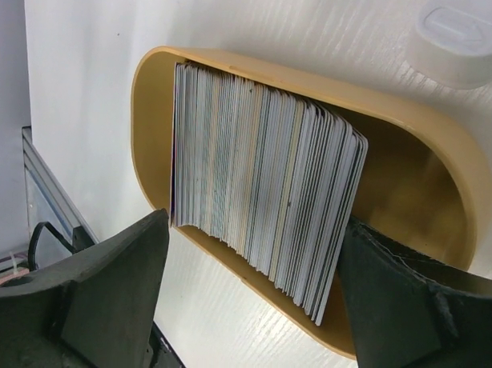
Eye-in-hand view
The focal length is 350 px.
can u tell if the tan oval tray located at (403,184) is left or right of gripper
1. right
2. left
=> 1
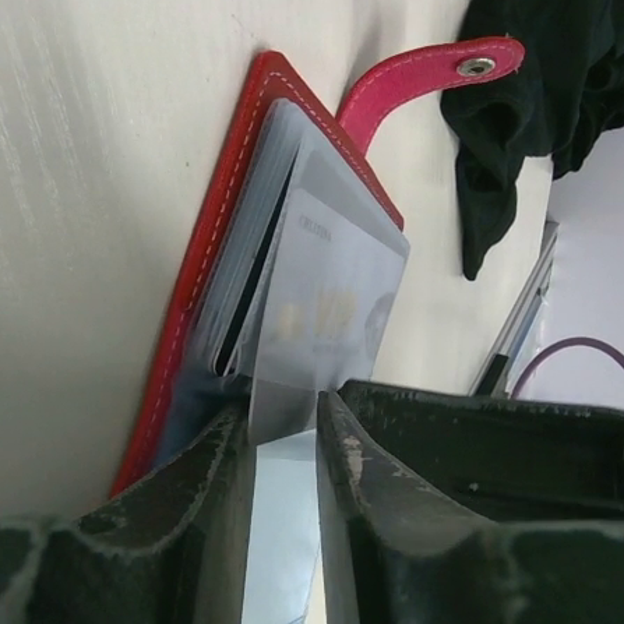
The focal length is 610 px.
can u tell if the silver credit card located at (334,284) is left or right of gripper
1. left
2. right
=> 2
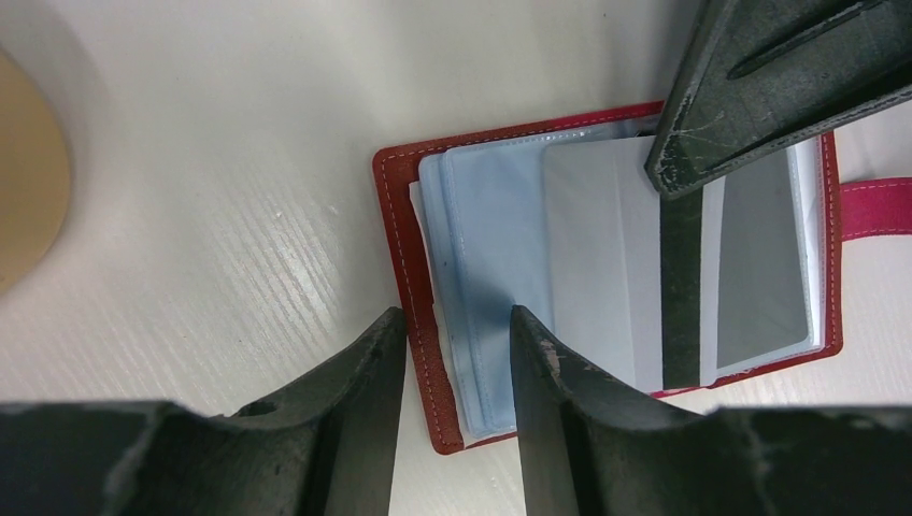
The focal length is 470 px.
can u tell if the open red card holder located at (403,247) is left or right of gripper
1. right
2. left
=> 2
